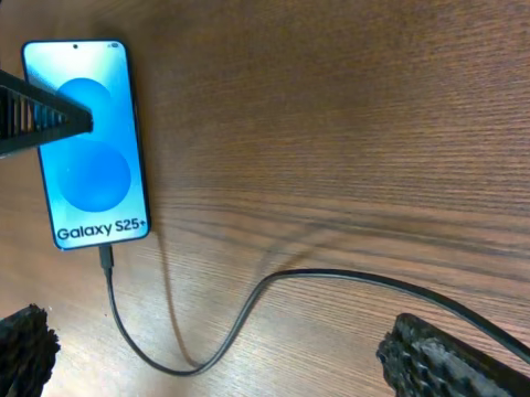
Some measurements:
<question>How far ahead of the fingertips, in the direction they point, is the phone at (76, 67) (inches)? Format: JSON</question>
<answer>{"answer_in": 8.5}</answer>
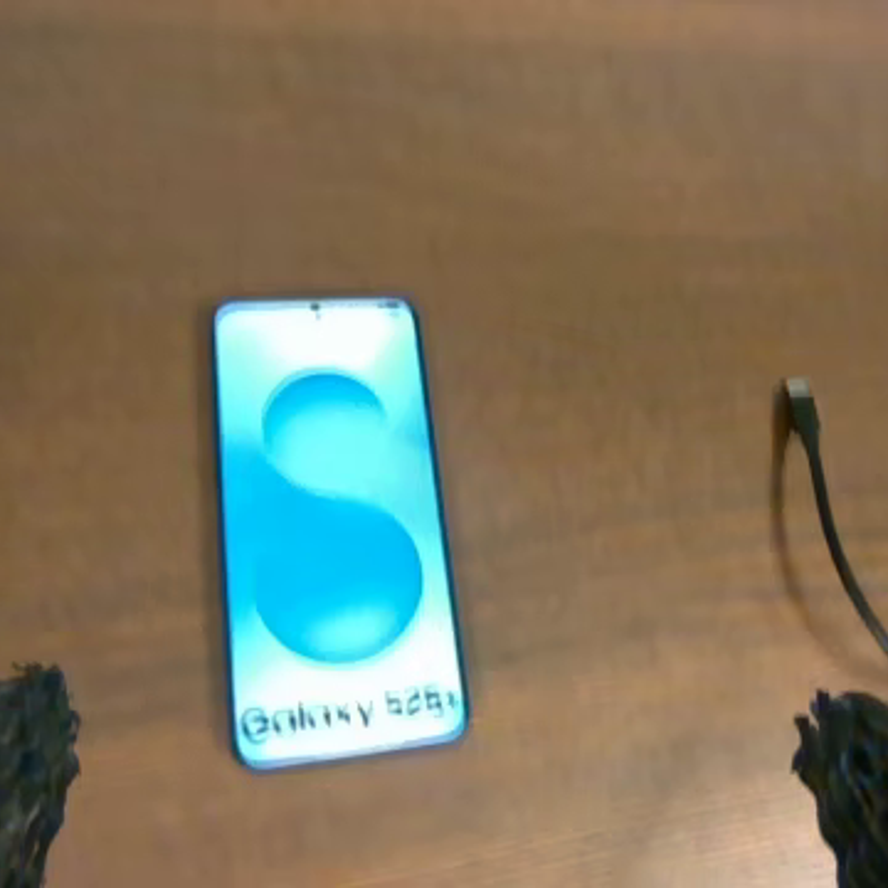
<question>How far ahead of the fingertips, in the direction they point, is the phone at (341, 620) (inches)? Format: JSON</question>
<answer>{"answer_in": 5.5}</answer>
